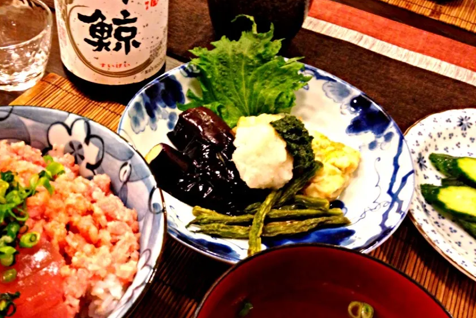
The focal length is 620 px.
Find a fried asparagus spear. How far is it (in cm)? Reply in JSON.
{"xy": [272, 227], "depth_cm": 35.8}
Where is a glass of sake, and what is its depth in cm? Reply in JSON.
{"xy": [5, 38], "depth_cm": 43.2}
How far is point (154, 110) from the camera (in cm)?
39.9
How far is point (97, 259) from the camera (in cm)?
27.9
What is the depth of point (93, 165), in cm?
31.3
